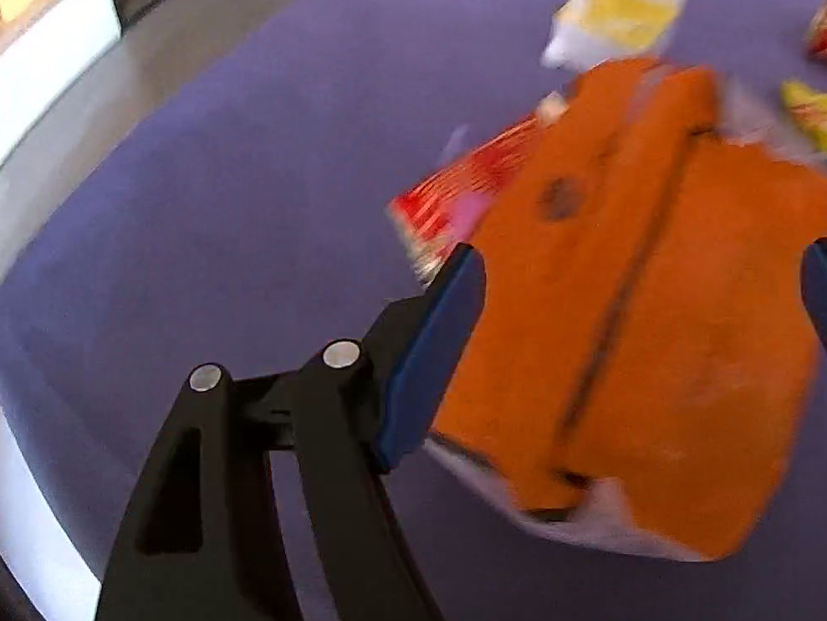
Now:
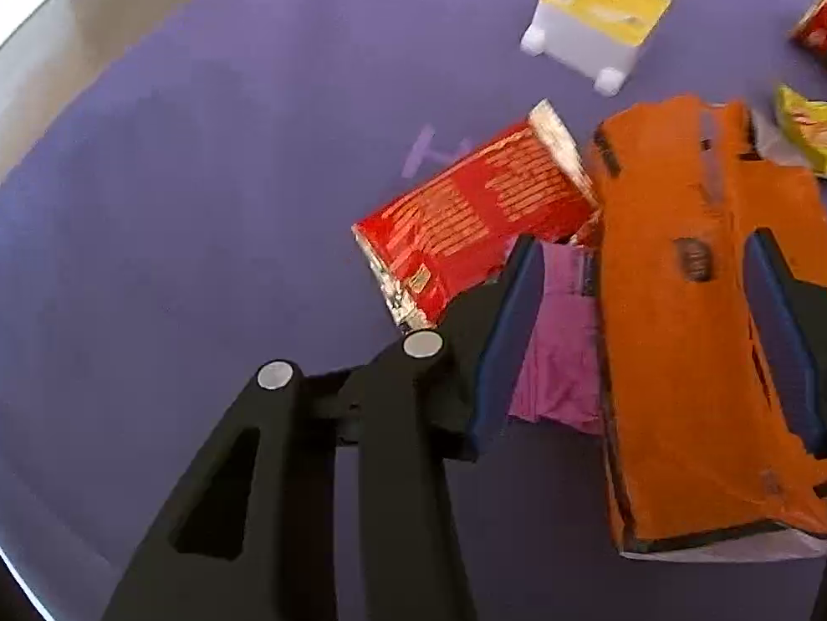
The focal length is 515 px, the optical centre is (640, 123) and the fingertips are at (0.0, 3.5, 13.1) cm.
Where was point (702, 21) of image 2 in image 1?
[714, 28]
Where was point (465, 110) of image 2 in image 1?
[496, 111]
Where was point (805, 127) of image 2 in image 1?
[805, 117]
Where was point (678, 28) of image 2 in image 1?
[690, 35]
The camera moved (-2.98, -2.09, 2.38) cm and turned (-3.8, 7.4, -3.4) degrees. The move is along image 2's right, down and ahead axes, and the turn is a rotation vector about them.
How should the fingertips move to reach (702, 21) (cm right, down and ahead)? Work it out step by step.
Same point in image 1: (714, 28)
Lens distortion: small
Without the rotation = (714, 28) rotated by (3.8, -7.4, 3.4) degrees = (654, -4)
Parallax in x = 654 - 702 = -48 px
Pixels from centre = 654 - 640 = 14 px
Depth = (focal length * move right - pixels from centre * move ahead) / parallax = (515 * (-2.98) - 14 * 2.38) / (-48) = (-1534.7 - 33.32) / (-48) = -1568.02 / (-48) = 32.7 cm
Right of the camera = (x - centre x) * depth / focal length = (702 - 640) * 32.7 / 515 = 3.9 cm
Down from the camera = (y - centre y) * depth / focal length = (21 - 123) * 32.7 / 515 = -6.5 cm
Offset = (right, down, depth) - fingertips = (3.9, -6.5, 32.7) - (0.0, 3.5, 13.1) = (3.9, -10.0, 19.6) cm
Between the fingers? no
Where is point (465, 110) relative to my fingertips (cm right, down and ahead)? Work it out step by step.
Same point in image 1: (496, 111)
Lens distortion: small
Without the rotation = (496, 111) rotated by (3.8, -7.4, 3.4) degrees = (422, 64)
Parallax in y = 64 - 110 = -46 px
Pixels from centre = 64 - 123 = -59 px
Depth = (focal length * move down - pixels from centre * move ahead) / parallax = (515 * (-2.09) - (-59) * 2.38) / (-46) = (-1076.35 - (-140.42)) / (-46) = -935.93 / (-46) = 20.3 cm
Right of the camera ≈ -7.2 cm
Down from the camera ≈ -0.5 cm
Offset = (right, down, depth) - fingertips = (-7.2, -0.5, 20.3) - (0.0, 3.5, 13.1) = (-7.2, -4.0, 7.2) cm
Between the fingers? no
